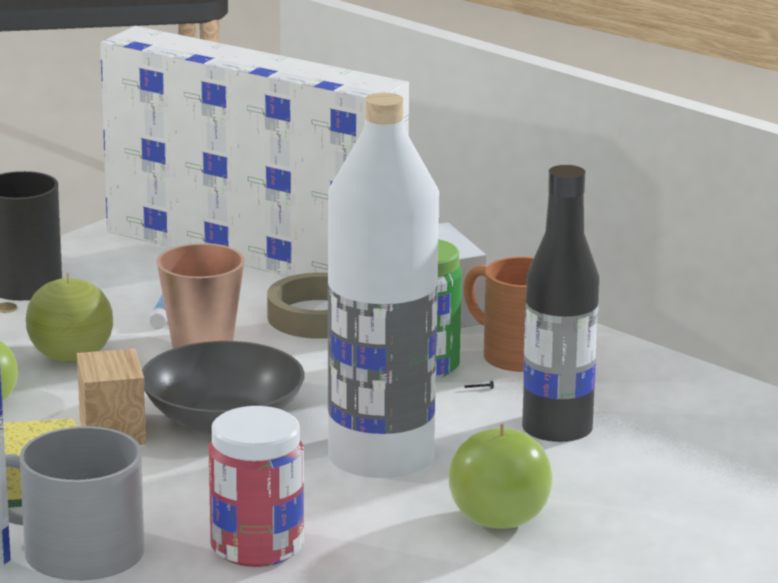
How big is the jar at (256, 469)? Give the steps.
Actual size: about 12.2 cm
Edges: (256, 406), (256, 566)
Size in the image = 566 - 406 = 160 px
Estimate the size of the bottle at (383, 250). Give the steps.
Actual size: about 31.7 cm
Edges: (383, 92), (383, 477)
Size in the image = 477 - 92 = 385 px
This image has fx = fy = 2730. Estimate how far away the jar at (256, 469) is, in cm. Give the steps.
Distance from the camera = focal length * actual size / size in the image = 2730 * 12.2 / 160 = 208.2 cm
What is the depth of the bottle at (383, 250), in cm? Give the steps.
Distance from the camera = focal length * actual size / size in the image = 2730 * 31.7 / 385 = 224.8 cm
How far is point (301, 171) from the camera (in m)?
2.536
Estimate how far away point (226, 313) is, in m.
2.411
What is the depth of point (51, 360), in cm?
241.3
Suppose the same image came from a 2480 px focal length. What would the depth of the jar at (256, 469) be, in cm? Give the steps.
Distance from the camera = focal length * actual size / size in the image = 2480 * 12.2 / 160 = 189.1 cm
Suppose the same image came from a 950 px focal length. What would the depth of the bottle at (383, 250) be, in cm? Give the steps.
Distance from the camera = focal length * actual size / size in the image = 950 * 31.7 / 385 = 78.2 cm
